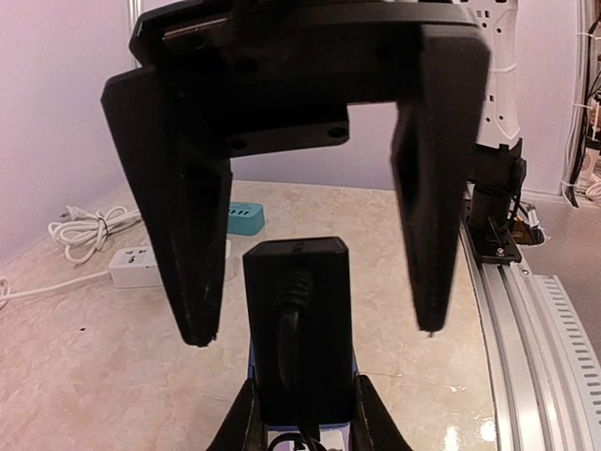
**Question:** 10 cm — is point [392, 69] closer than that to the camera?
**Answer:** Yes.

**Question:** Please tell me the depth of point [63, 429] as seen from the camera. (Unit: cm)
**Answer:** 19.0 cm.

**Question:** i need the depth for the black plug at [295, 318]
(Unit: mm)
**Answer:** 70 mm.

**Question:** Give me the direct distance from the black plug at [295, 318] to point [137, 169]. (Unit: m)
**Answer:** 0.050 m.

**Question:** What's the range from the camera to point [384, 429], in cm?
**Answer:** 6.2 cm.

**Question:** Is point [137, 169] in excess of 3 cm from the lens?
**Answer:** Yes.

